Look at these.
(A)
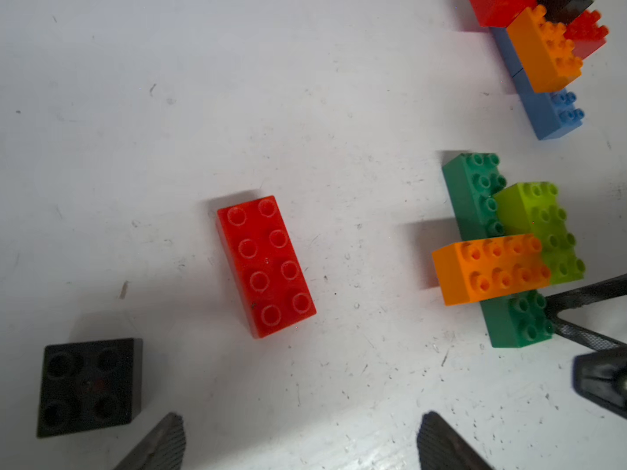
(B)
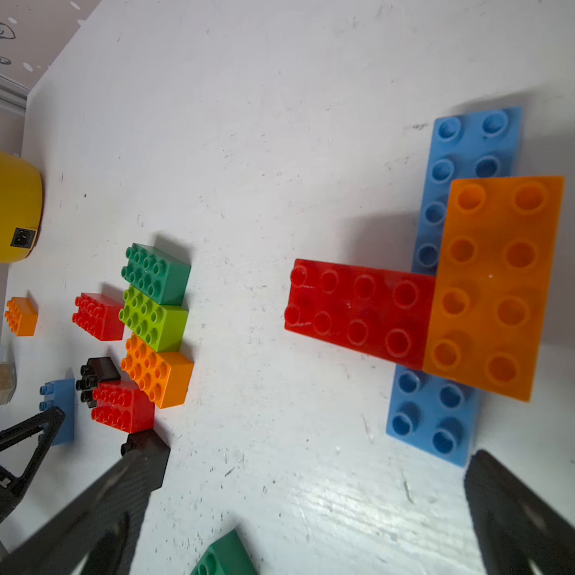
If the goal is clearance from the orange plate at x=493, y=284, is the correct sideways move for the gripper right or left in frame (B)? Left
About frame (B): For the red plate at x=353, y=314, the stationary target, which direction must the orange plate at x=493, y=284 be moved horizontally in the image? Left
